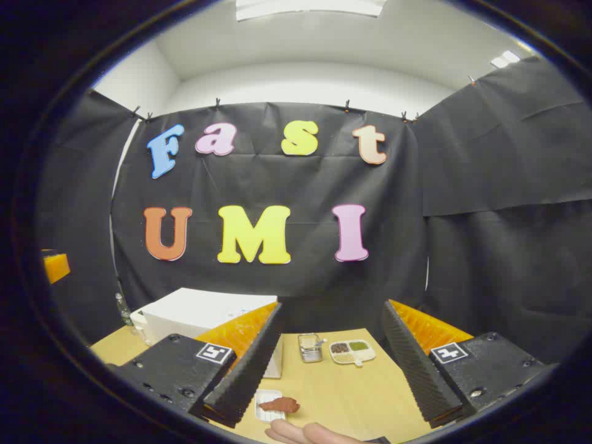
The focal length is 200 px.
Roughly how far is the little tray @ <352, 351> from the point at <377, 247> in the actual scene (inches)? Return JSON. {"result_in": 22.2}
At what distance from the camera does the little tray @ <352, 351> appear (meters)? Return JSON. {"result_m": 0.561}
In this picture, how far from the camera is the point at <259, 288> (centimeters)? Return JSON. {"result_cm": 87.5}
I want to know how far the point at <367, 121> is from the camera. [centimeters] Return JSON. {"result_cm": 96.5}
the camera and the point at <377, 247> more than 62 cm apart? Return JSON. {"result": true}
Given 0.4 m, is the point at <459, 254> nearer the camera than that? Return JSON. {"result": false}
